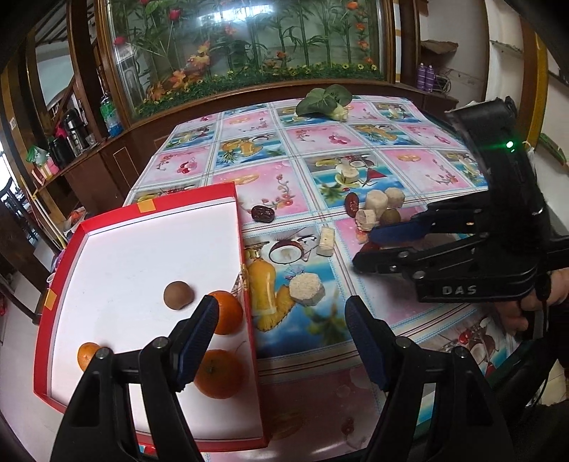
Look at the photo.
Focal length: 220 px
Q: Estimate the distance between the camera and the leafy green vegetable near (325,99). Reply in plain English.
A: Around 428 mm.
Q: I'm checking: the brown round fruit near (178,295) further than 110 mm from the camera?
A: yes
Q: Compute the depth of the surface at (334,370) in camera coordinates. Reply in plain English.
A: It's roughly 133 mm from the lens.
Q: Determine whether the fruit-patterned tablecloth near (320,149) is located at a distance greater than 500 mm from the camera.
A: no
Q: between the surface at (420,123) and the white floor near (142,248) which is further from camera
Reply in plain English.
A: The surface at (420,123), it's more distant.
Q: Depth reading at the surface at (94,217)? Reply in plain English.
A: I'd say 232 mm.
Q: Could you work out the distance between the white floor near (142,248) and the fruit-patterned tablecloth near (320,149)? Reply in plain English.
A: Approximately 312 mm.
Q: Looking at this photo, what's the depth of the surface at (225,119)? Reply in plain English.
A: The surface at (225,119) sits about 517 mm away.
